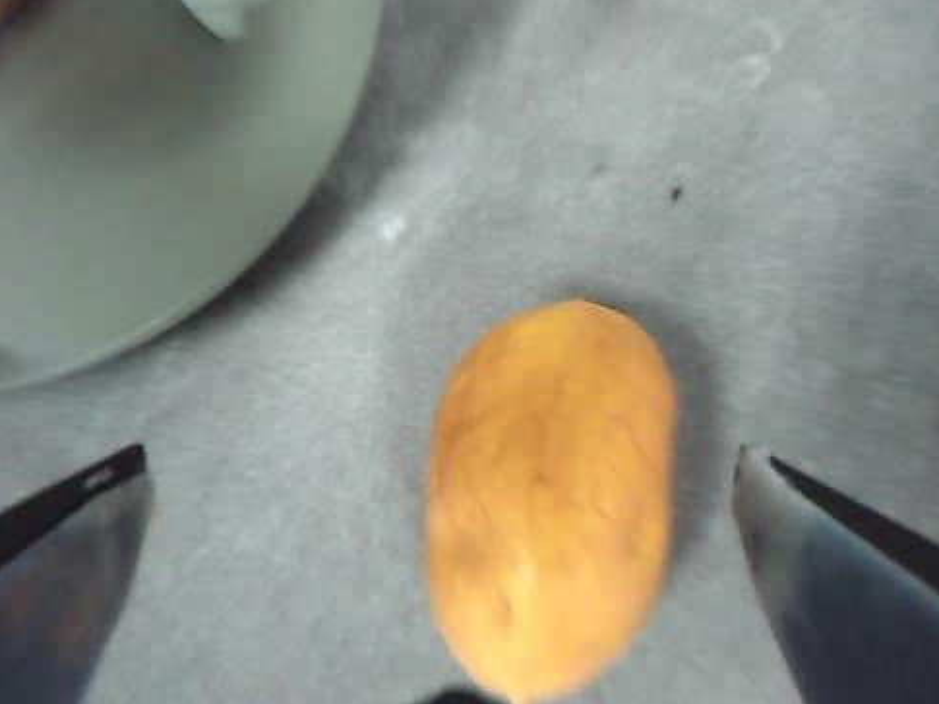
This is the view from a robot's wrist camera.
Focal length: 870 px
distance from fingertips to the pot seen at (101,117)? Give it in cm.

9.9

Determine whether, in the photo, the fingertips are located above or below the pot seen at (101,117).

below

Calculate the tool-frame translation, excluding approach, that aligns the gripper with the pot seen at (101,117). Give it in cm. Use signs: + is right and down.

-6.7, -4.4

